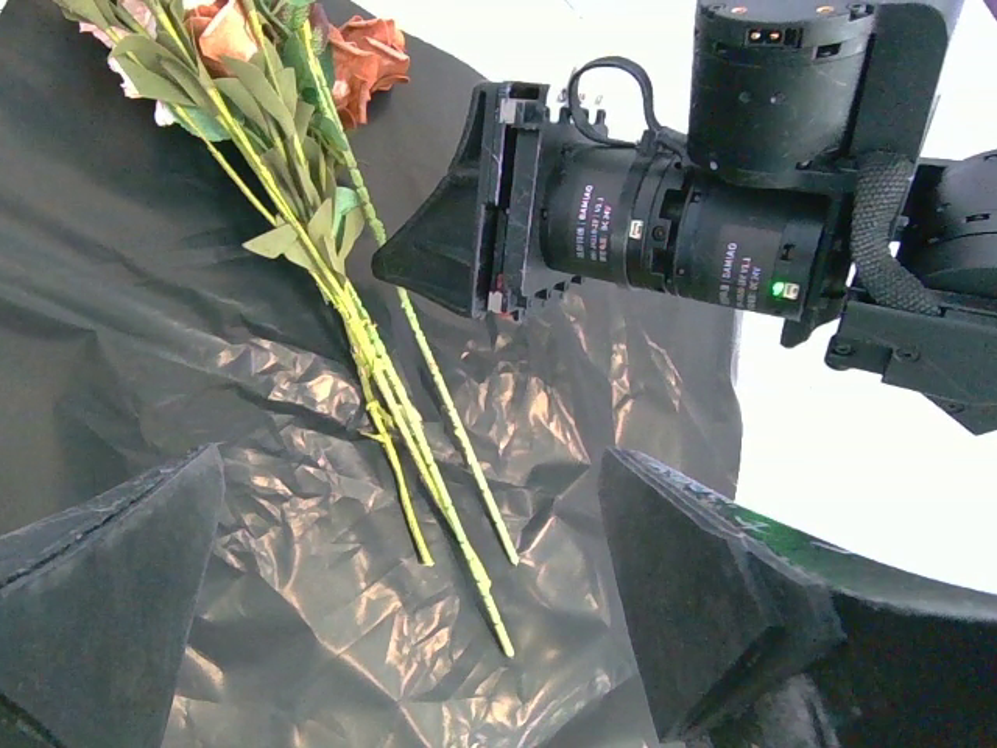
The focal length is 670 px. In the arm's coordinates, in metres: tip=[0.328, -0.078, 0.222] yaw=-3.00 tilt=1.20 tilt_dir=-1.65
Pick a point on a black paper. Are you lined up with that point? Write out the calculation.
Black paper: at (47, 335)
Spot straight below the gripper: (204, 518)
Error right in the image: about -0.079 m
Error up in the image: about 0.078 m
Image right, in the arm's axes = (cos(yaw), sin(yaw)) = (cos(-3.00), sin(-3.00)) = (-0.990, -0.141)
Image up, in the arm's axes = (-sin(yaw), cos(yaw)) = (0.141, -0.990)
Move = error right * image right + error up * image up = -0.079 * (-0.990, -0.141) + 0.078 * (0.141, -0.990) = (0.089, -0.066) m
Target = tip + move = (0.328, -0.078) + (0.089, -0.066) = (0.417, -0.144) m
Length of the move = sqrt(0.089^2 + (-0.066)^2) = 0.111 m
Lined up (within 0.02 m)? 0.111 >= 0.02, so no
